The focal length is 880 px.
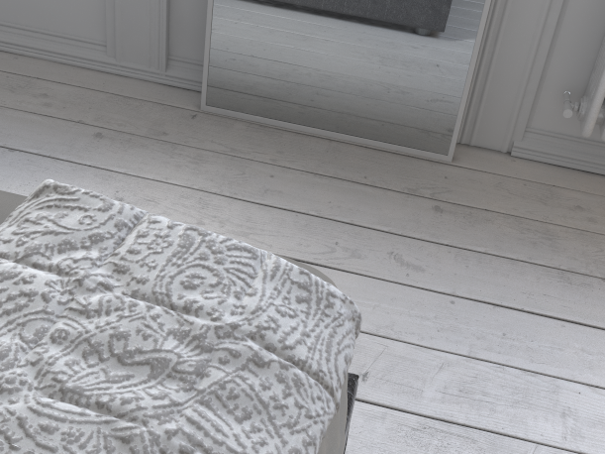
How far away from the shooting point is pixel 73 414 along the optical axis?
69 cm

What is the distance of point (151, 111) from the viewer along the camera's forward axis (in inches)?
89.8

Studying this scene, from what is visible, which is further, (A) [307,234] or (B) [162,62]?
(B) [162,62]

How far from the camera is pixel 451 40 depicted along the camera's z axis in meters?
2.09

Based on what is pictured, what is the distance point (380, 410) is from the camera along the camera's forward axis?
1.53m

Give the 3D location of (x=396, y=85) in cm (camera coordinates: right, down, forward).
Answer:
(23, -35, 217)

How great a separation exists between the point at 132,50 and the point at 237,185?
60 cm

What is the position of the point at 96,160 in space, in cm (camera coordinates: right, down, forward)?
(-49, -16, 207)

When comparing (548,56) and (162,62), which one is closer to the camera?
(548,56)

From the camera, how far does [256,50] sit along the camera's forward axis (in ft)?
7.22

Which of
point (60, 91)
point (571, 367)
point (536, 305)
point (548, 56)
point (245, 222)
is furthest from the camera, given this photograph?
point (60, 91)

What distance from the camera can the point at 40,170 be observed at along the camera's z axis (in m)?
2.01

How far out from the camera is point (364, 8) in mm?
2092

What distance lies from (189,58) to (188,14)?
127 millimetres

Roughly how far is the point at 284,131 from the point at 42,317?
1544 mm

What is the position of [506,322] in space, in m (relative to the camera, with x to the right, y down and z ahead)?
(0.41, 0.19, 1.76)

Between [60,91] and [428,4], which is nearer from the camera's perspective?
[428,4]

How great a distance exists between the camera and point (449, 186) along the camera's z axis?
84.6 inches

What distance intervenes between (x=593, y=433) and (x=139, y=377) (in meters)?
1.06

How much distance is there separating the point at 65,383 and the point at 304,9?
157 cm

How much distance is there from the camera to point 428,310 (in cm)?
176

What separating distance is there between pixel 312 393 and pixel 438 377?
86 cm

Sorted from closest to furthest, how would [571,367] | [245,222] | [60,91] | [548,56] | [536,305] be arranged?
[571,367], [536,305], [245,222], [548,56], [60,91]
